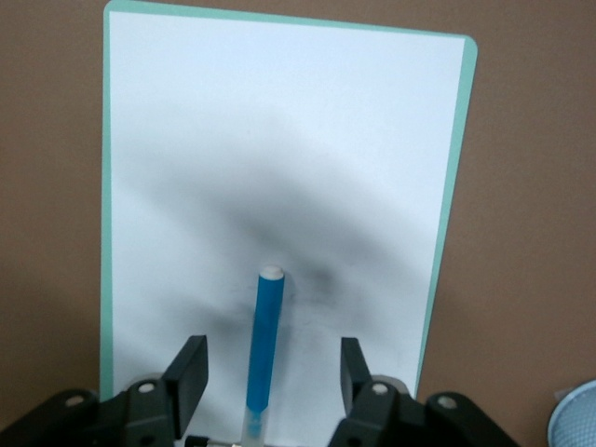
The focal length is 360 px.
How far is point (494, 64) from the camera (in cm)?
21.4
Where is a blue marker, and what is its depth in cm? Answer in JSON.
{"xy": [263, 350], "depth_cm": 23.1}
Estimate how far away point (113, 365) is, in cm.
25.1
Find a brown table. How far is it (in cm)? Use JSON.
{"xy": [531, 186], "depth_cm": 22.5}
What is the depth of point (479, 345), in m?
0.243
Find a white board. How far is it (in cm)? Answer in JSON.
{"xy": [279, 141], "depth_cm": 22.3}
